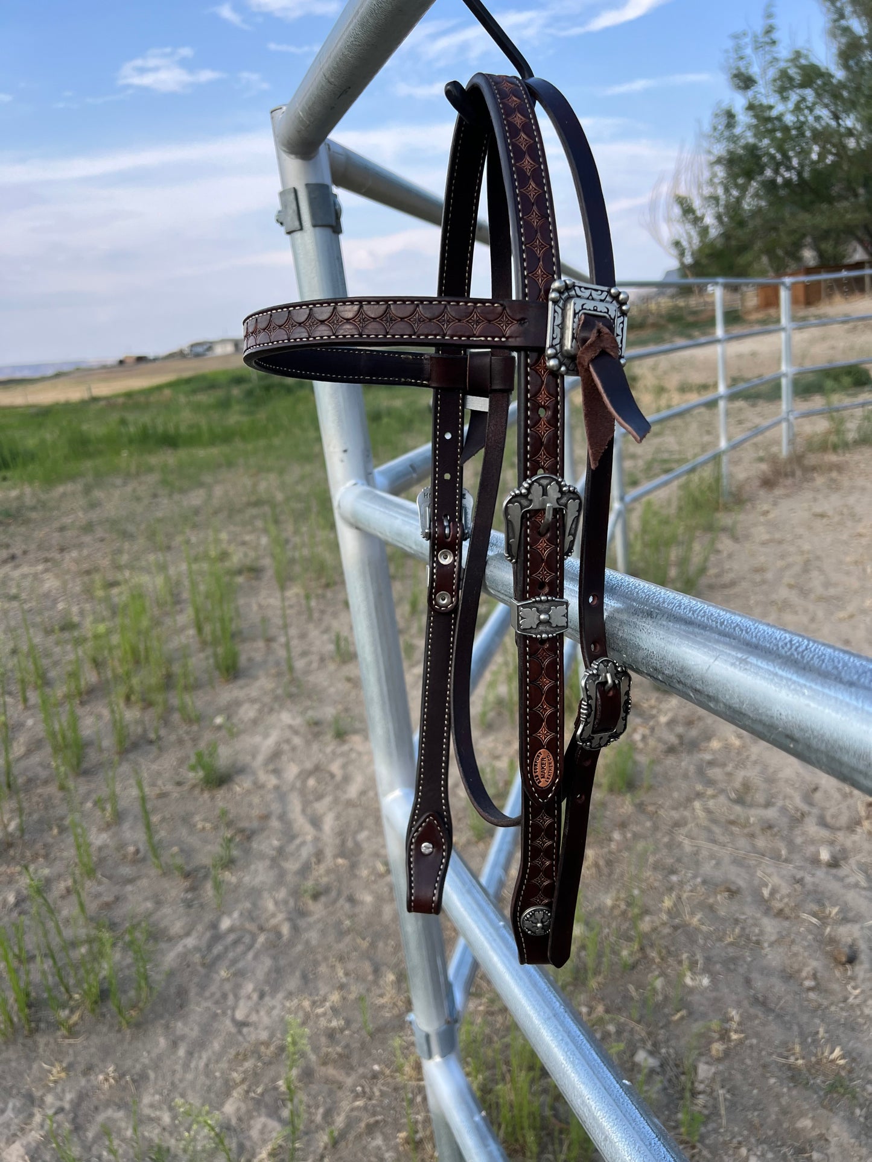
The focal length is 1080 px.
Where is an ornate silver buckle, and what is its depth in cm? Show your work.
Location: (568, 318)
Edge pixels: (545, 358), (611, 287)
Size in pixels = sqrt((611 - 545)^2 + (358 - 287)^2) = 97 px
Physical size ≈ 5.2 cm
Distance from the camera = focal length * physical size / size in pixels = 1080 * 5.2 / 97 = 57.9 cm
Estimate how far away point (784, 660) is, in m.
0.463
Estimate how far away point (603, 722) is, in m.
0.604
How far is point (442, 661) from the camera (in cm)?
74.3
